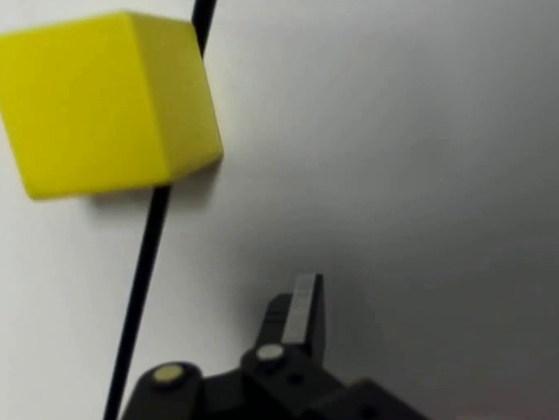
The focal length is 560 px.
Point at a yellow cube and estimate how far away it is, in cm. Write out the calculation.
Pixel: (98, 79)
Edges: (4, 123), (207, 85)
Size in the image = √((207 - 4)² + (123 - 85)²) = 207 px
Physical size ≈ 6.5 cm
Depth = focal length · physical size / size in the image = 560 · 6.5 / 207 = 17.6 cm
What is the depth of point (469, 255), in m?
0.225
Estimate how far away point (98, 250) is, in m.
0.234
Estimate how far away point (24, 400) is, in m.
0.259
